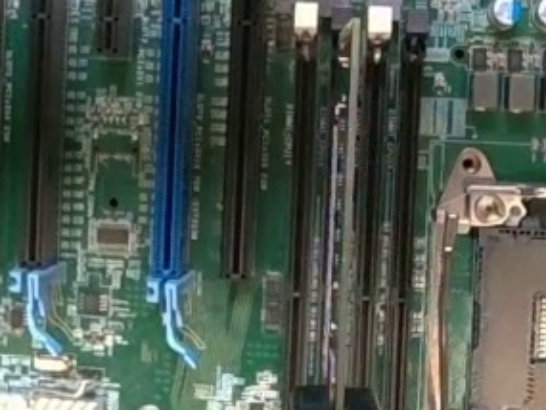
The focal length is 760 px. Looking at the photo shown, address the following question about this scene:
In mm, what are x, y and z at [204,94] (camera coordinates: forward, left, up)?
(228, 21, 34)

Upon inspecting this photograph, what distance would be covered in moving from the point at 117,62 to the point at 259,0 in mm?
48

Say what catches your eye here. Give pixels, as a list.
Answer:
- ram (347,192)

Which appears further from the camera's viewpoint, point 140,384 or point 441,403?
point 140,384

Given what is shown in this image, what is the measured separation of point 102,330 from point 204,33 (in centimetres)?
9.7

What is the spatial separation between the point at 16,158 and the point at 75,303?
0.160ft

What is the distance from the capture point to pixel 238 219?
226 millimetres

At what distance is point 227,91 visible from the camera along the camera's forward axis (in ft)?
0.745

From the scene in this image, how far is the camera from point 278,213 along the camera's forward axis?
0.230 metres

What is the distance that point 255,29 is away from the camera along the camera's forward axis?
0.218 metres

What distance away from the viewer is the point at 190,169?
0.230 meters

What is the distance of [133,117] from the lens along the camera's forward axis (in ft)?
0.759

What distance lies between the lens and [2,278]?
0.786 feet

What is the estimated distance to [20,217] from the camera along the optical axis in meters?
0.234

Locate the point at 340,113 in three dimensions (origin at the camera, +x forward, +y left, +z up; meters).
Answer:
(0.222, -0.020, 0.027)

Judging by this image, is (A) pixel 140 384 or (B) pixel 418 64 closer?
(B) pixel 418 64
